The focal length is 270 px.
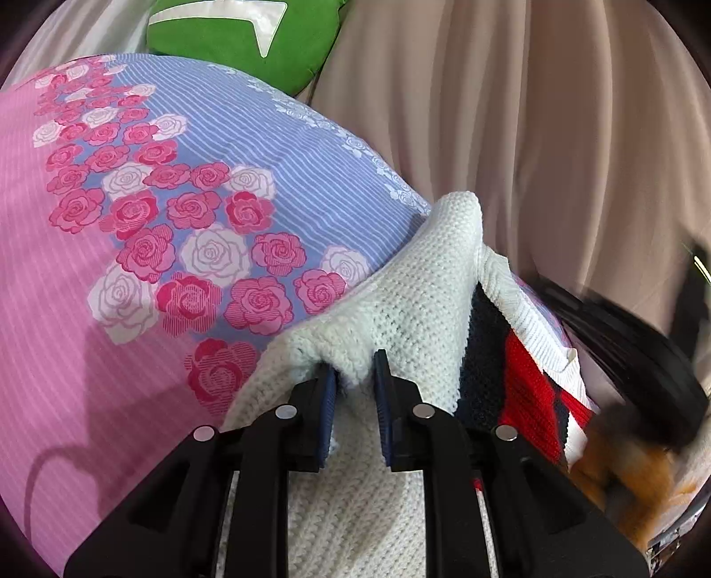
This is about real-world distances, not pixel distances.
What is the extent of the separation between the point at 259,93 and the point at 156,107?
0.118 m

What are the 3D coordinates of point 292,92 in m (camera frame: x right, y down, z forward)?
(-0.094, -0.313, 0.339)

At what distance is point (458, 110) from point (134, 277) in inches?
15.20

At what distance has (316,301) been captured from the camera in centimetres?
13.9

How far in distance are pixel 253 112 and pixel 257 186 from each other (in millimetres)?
106

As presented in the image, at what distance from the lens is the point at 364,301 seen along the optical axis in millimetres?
134

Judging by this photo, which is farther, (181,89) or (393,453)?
(181,89)

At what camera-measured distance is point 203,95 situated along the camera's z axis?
0.596 ft

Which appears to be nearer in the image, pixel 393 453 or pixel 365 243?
pixel 393 453

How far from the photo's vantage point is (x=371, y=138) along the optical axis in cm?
35.9

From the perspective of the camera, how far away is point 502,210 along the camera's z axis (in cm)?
34.3

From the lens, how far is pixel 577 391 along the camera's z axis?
0.911 ft

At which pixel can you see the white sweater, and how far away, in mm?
[413,284], 145 mm

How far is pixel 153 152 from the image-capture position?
129mm

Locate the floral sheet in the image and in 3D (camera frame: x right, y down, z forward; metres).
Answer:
(186, 200), at (-0.092, -0.051, 0.126)

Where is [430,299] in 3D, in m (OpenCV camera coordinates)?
(0.041, 0.004, 0.140)

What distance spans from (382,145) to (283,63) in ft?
0.661

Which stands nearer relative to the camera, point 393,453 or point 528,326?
point 393,453

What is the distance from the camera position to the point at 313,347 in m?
0.103
